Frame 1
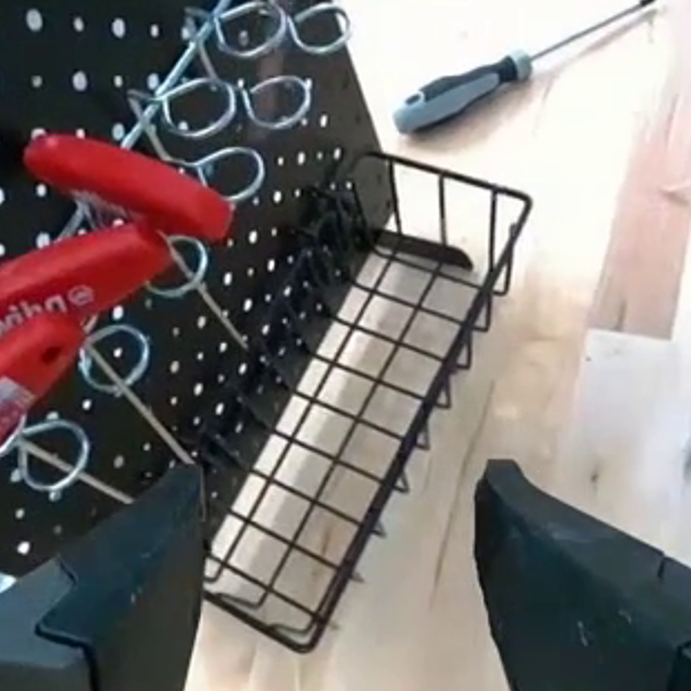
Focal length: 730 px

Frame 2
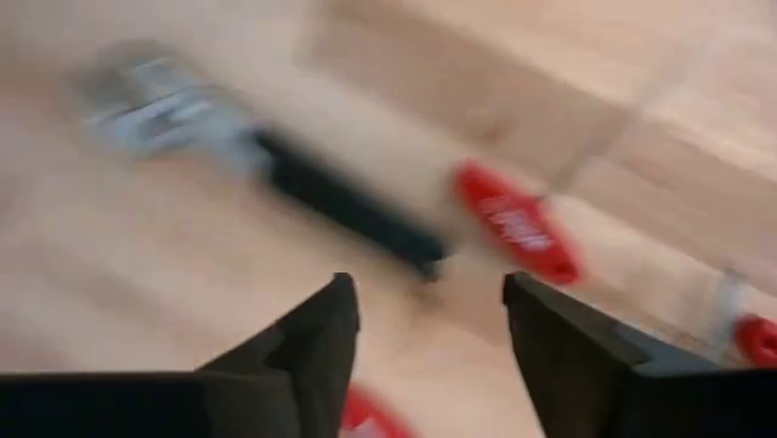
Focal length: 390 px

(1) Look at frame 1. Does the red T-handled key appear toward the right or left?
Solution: left
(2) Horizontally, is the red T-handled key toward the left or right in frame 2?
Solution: right
